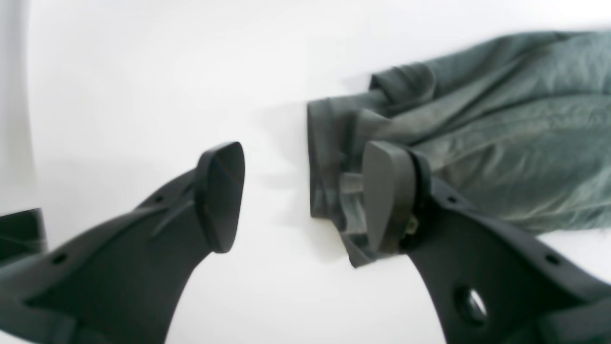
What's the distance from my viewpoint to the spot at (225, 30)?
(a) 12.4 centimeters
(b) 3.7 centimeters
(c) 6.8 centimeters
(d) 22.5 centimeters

d

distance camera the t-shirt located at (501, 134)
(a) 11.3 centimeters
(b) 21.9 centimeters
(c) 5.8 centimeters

b

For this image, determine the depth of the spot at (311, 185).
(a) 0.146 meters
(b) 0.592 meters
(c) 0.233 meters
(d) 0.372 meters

c

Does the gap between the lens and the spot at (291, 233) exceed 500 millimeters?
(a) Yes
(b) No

b

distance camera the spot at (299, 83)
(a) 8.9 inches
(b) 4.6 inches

a

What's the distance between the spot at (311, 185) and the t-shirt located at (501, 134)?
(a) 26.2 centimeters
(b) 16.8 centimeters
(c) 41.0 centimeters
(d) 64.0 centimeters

b

